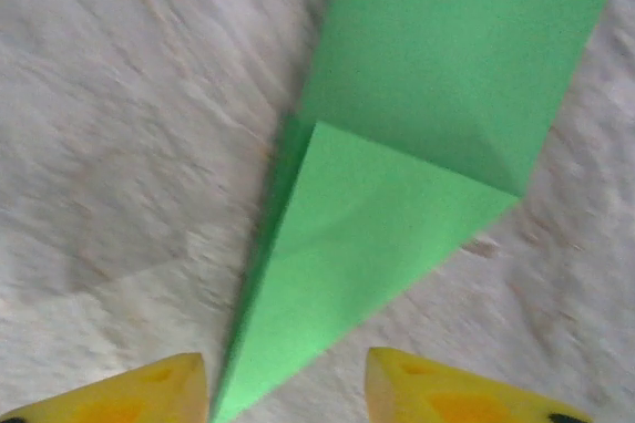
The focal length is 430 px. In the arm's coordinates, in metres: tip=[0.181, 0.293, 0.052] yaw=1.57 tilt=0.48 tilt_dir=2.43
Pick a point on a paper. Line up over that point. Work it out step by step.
Paper: at (424, 86)
Where the gripper would land: (245, 317)
Gap right in the image ≈ 0.061 m
Gap up in the image ≈ 0.069 m
Image right, in the arm's axes = (cos(yaw), sin(yaw)) = (cos(1.57), sin(1.57)) = (0.001, 1.000)
Image up, in the arm's axes = (-sin(yaw), cos(yaw)) = (-1.000, 0.001)
Move = gap right * image right + gap up * image up = 0.061 * (0.001, 1.000) + 0.069 * (-1.000, 0.001) = (-0.069, 0.061) m
Goal = tip + move = (0.181, 0.293) + (-0.069, 0.061) = (0.112, 0.354) m
Length of the move = sqrt((-0.069)^2 + 0.061^2) = 0.092 m
Lined up before moving (within 0.02 m)? 0.092 >= 0.02, so no
